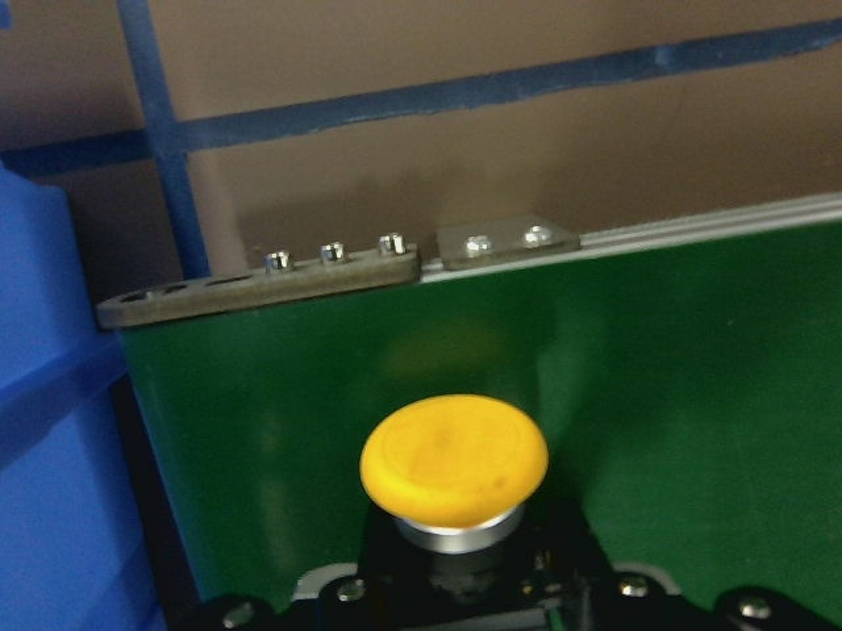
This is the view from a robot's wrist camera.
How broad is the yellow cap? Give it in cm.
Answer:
About 4.3 cm.
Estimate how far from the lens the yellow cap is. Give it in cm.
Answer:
About 13.8 cm.
